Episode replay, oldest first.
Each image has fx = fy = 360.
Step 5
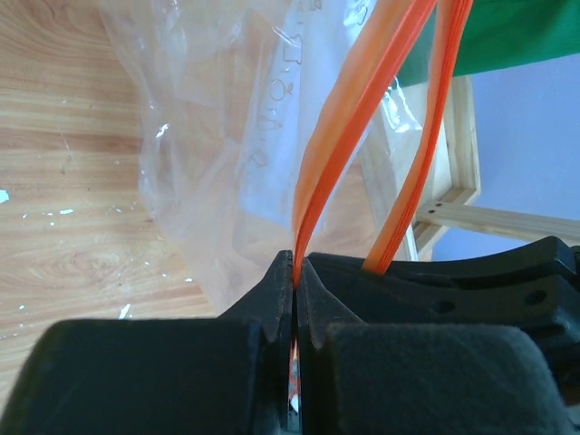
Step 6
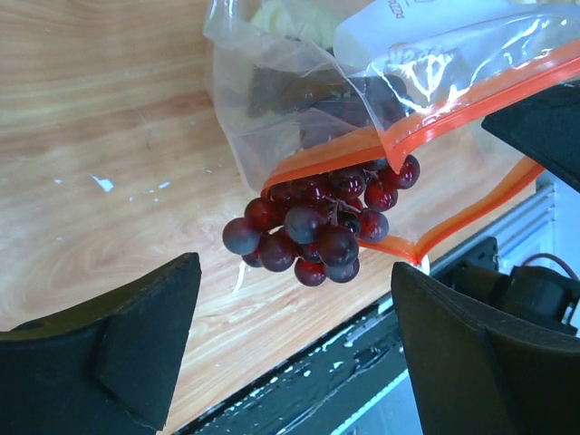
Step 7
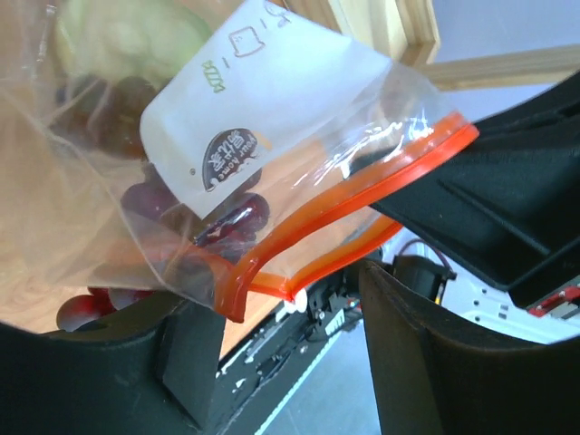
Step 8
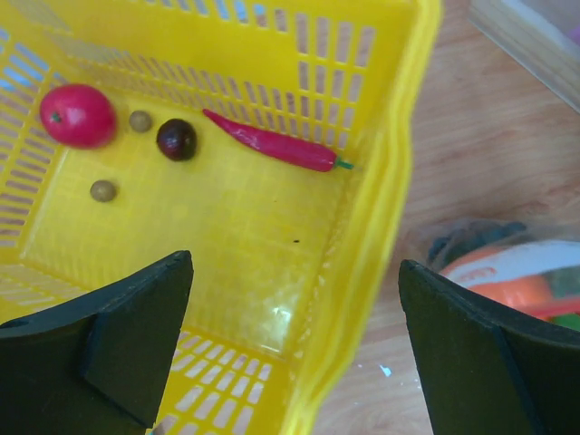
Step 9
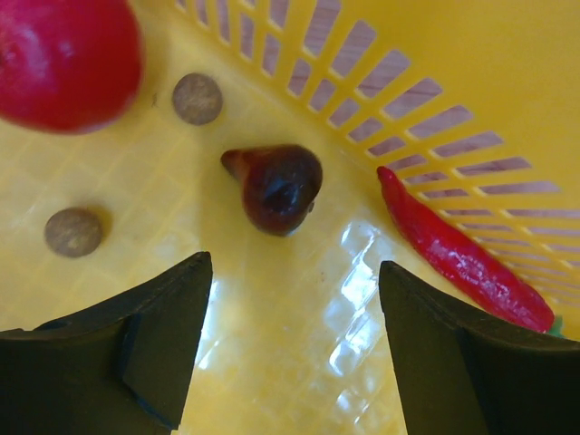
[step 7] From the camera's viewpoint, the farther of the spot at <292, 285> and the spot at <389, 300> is the spot at <292, 285>.
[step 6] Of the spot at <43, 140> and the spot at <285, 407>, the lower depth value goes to the spot at <43, 140>.
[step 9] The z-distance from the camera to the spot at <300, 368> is 23.2 cm.
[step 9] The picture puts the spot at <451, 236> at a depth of 21.2 cm.
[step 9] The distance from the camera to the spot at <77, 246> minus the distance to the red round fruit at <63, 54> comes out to 4.9 cm.
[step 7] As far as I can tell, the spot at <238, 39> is 11.4 cm from the camera.
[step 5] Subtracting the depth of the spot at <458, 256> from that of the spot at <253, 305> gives -59.2 cm.
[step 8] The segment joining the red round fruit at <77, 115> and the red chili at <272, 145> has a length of 22.8 cm.
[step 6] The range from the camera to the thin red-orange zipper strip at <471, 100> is 10.7 cm.
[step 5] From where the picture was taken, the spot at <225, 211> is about 36.6 cm away.
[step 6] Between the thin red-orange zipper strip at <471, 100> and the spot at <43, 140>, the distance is 25.3 cm.
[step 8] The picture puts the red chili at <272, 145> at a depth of 41.3 cm.
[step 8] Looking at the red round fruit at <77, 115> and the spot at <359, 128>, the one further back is the red round fruit at <77, 115>.
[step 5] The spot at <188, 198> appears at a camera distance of 33.8 cm.
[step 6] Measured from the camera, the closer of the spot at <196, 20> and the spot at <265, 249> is the spot at <265, 249>.
